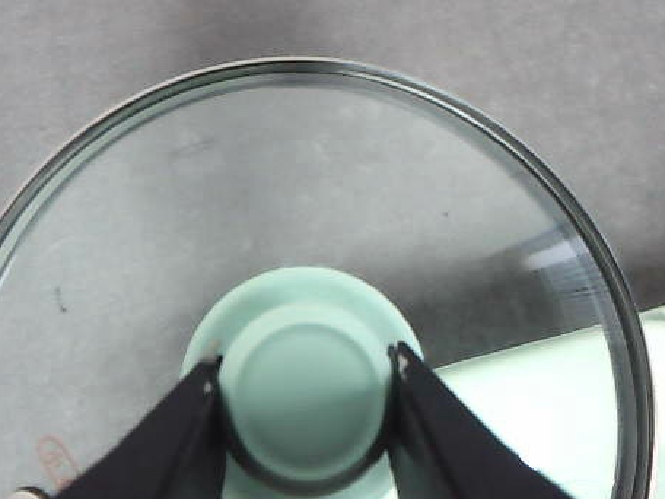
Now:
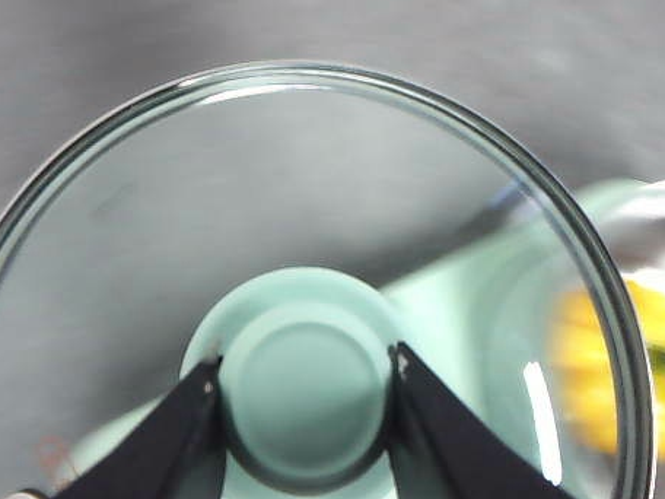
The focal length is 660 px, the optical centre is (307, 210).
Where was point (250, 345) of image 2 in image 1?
moved
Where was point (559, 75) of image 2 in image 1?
out of view
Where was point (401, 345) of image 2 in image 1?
on the gripper
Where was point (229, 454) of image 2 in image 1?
moved
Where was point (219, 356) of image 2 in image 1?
on the gripper
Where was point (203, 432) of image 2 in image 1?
on the gripper
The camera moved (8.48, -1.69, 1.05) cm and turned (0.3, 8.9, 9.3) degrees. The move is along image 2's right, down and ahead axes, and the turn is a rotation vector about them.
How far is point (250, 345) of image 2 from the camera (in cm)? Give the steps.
Match in image 1: it moved, so can't triangulate
Depth ≈ 10.9 cm
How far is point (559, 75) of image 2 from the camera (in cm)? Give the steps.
Match in image 1: out of view, so can't triangulate
Depth ≈ 45.2 cm
